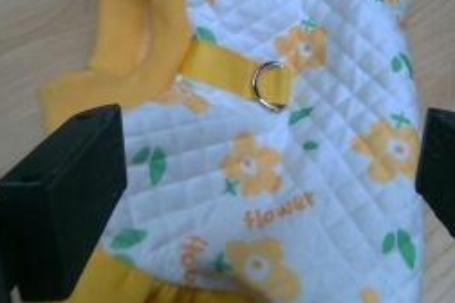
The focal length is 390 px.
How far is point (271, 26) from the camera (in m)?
0.200
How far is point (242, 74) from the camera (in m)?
0.190
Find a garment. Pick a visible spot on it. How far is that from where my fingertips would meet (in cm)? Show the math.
Where the fingertips would meet: pixel (266, 132), depth ≈ 11.4 cm
Garment: pixel (266, 229), depth ≈ 15.0 cm
Forward = object depth - fingertip depth = 15.0 - 11.4 = 3.6 cm
Right of the fingertips ≈ 0.3 cm
Down from the fingertips ≈ 4.0 cm
Distance = √(forward² + right² + down²) = √(3.6² + 0.3² + 4.0²) = 5.4 cm
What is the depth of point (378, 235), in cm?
14.7
